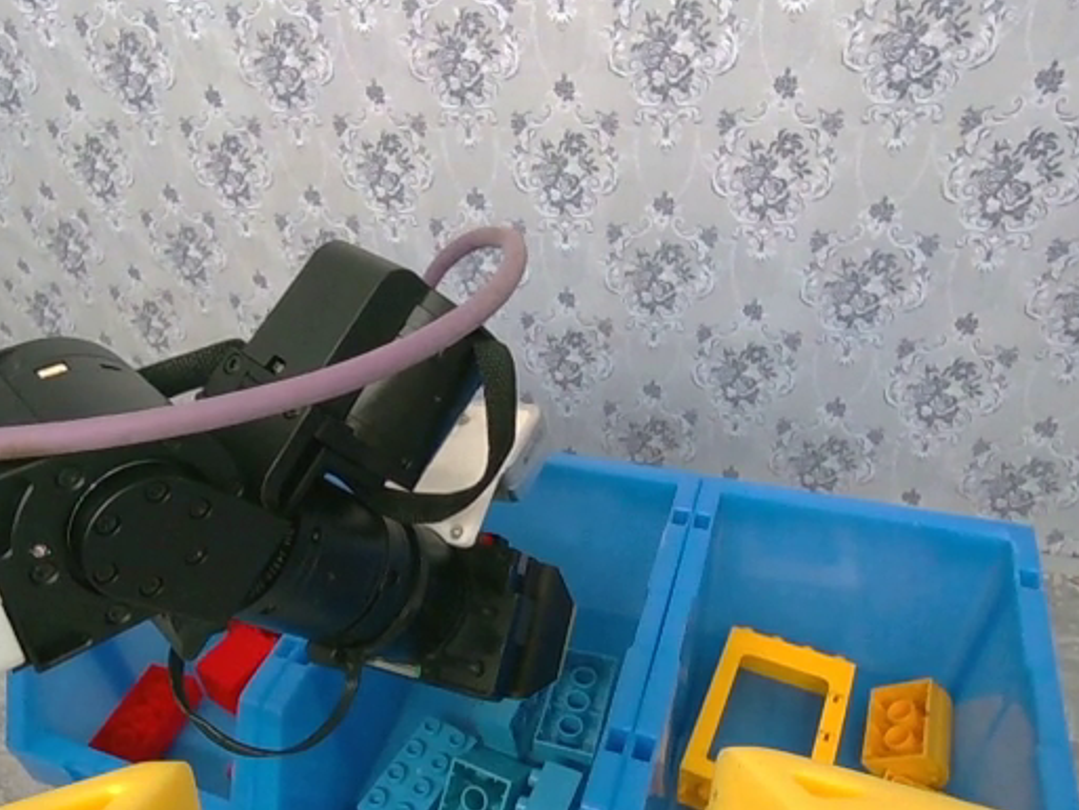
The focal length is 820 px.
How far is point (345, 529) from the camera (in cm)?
26.2
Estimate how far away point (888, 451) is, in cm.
52.7
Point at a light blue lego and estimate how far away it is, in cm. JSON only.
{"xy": [402, 798], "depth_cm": 40.8}
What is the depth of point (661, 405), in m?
0.564
